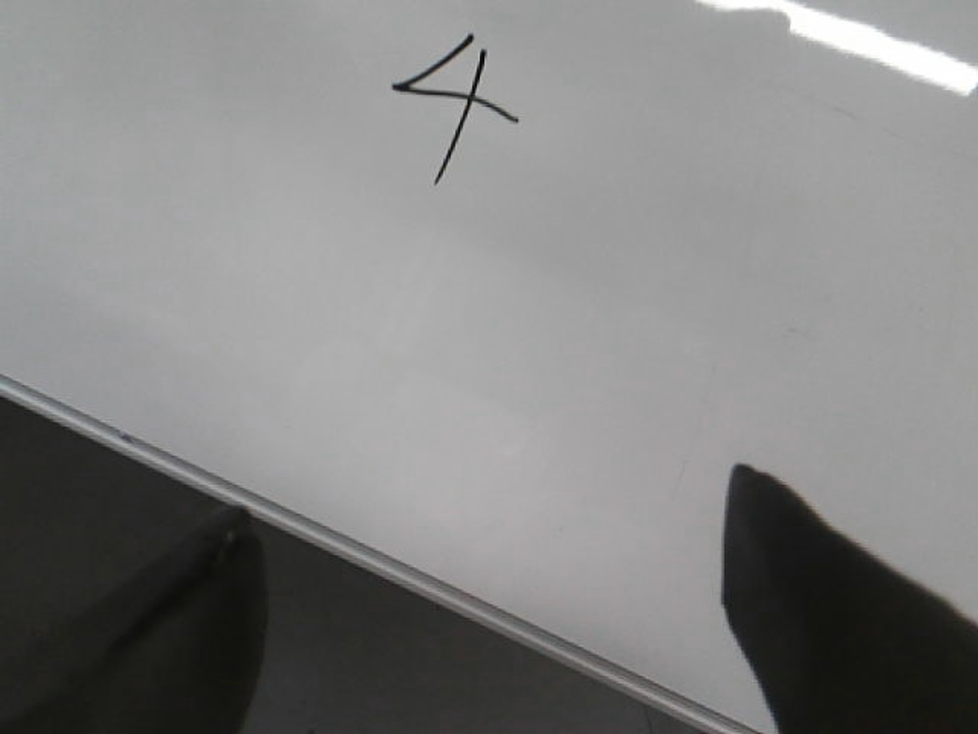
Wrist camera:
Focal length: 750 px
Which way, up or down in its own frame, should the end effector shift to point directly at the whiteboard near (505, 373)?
Down

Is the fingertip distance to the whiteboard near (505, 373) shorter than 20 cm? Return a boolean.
False

